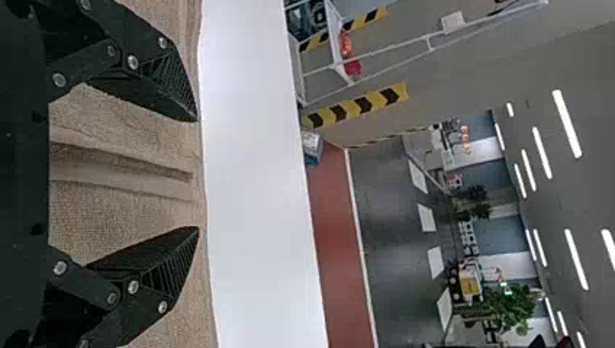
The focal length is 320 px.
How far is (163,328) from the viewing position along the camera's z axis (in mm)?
231

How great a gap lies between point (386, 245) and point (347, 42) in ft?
8.53

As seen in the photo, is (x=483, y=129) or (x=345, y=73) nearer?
(x=345, y=73)

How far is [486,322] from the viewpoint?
310.20 inches

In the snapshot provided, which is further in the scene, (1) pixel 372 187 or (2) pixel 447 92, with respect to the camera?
(1) pixel 372 187

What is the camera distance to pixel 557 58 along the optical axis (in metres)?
1.90

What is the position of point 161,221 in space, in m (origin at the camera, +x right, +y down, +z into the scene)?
(-0.121, 0.039, 0.253)

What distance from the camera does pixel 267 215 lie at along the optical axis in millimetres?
403

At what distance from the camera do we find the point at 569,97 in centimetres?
486.8

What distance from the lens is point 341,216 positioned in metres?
2.84

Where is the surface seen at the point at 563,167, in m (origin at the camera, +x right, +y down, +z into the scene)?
(4.824, -0.100, 5.988)

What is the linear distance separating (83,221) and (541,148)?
28.601ft

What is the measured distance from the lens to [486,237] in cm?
1275.3

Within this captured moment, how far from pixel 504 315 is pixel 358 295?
21.336 feet

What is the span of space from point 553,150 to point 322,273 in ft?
20.95

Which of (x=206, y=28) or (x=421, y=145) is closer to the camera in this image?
(x=206, y=28)

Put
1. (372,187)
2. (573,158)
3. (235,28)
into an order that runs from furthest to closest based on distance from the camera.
(573,158), (372,187), (235,28)

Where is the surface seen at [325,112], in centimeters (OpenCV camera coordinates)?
(9.9, -44.9, 234.6)

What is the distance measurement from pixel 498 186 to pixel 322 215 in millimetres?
12242

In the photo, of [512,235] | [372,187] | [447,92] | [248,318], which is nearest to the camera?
[248,318]

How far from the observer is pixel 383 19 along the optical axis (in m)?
2.23

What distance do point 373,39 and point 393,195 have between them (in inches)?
116.76

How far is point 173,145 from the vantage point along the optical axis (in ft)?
0.89
